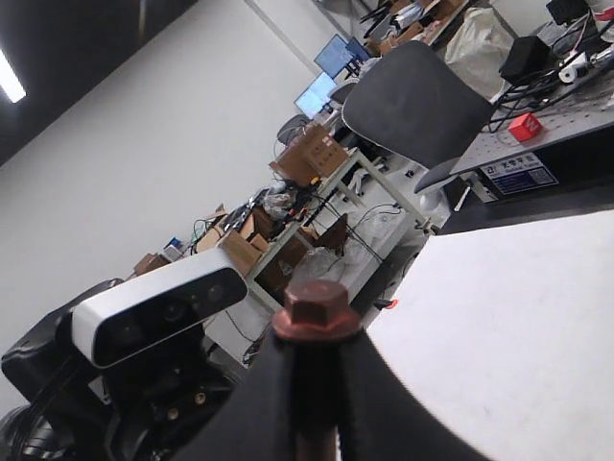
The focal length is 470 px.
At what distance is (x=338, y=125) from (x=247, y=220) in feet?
4.86

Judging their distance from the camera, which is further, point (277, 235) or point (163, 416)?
point (277, 235)

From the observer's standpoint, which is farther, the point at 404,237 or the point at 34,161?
the point at 34,161

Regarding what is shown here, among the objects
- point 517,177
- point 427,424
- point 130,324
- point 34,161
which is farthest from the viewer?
point 34,161

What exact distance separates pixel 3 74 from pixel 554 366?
3.72 meters

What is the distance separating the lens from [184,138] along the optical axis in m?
3.70

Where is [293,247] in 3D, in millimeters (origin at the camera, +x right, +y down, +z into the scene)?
(-106, 221, 2817)

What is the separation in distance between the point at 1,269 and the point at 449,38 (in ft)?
11.25

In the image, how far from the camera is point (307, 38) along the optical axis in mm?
4078

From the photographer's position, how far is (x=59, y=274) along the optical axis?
10.986ft

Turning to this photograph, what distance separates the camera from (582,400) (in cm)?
40.0

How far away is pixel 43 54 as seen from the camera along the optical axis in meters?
3.37

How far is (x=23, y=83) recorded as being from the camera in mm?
3335

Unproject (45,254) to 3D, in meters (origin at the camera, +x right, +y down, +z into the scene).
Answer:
(-1.862, 0.314, 3.345)

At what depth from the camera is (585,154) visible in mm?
663

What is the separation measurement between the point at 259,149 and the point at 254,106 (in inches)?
14.27

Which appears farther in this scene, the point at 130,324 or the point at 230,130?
the point at 230,130

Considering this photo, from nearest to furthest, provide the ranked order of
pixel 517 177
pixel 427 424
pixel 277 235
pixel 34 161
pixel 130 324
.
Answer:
1. pixel 427 424
2. pixel 130 324
3. pixel 517 177
4. pixel 277 235
5. pixel 34 161

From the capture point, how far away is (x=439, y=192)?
4.961 ft

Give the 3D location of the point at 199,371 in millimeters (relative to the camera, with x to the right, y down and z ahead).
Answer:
(-60, 86, 255)

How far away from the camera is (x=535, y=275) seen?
0.59 meters

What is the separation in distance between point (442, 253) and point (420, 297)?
0.335ft

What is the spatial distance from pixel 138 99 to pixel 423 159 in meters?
2.74
